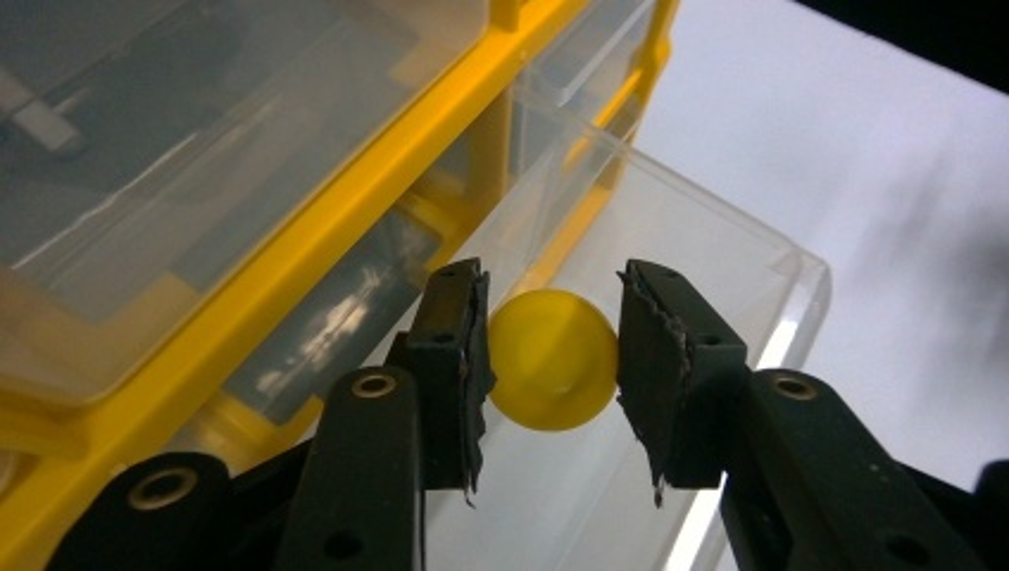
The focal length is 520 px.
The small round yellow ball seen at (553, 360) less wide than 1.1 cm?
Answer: no
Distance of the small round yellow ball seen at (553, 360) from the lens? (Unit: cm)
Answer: 8.6 cm
